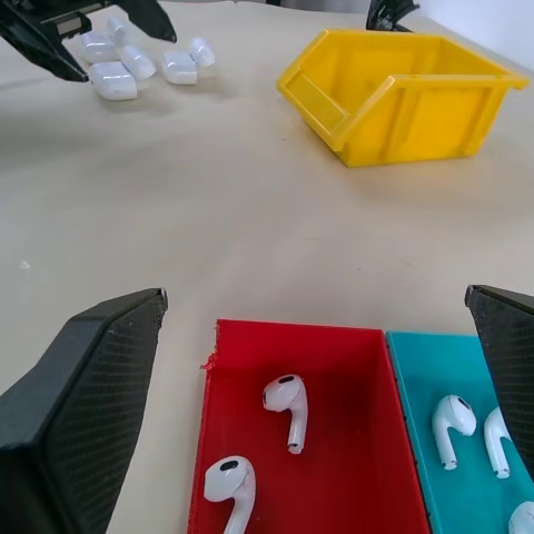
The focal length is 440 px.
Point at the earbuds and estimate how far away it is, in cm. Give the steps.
Position in the image: (287, 406)
Edge pixels: (275, 379), (305, 432)
Size in pixels = √((305 - 275)² + (432 - 379)²) = 61 px
Real size ≈ 2.7 cm
Distance from the camera = focal length × real size / size in pixels = 440 × 2.7 / 61 = 19.5 cm
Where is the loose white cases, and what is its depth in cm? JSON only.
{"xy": [116, 67], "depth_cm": 38.9}
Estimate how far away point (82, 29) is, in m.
0.31
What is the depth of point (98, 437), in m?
0.07
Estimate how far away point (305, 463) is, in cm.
18.5
